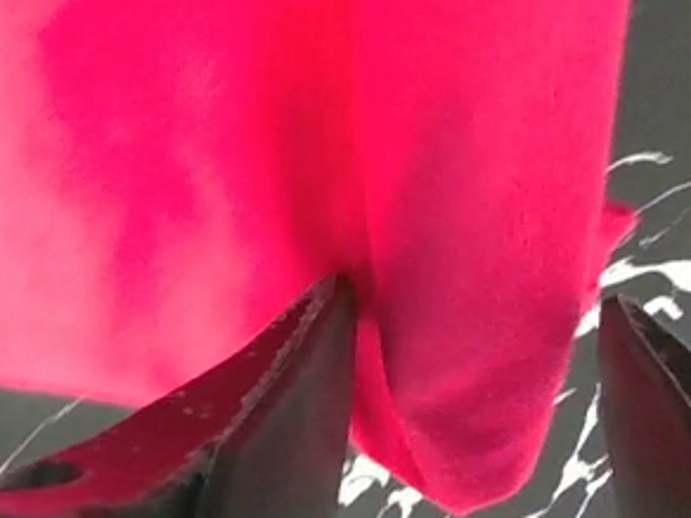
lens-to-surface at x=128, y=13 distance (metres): 0.149
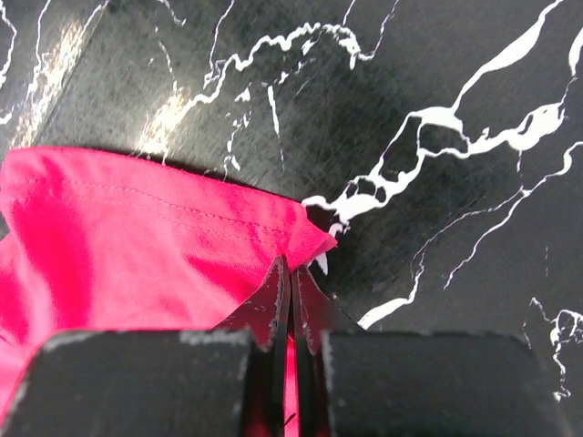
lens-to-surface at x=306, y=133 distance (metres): 0.138
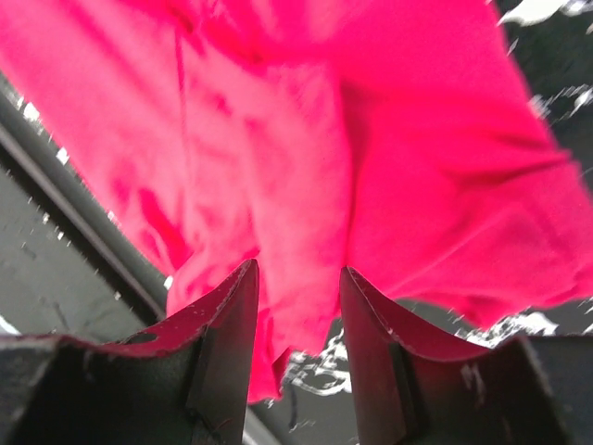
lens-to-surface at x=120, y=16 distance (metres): 0.165
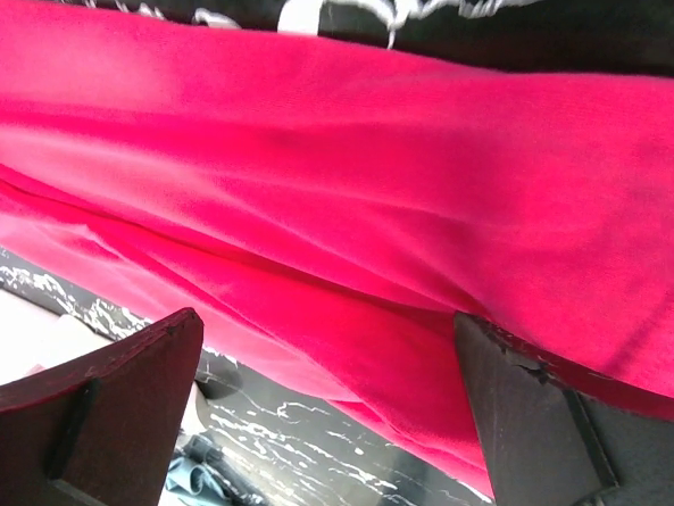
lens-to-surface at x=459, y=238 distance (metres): 0.123
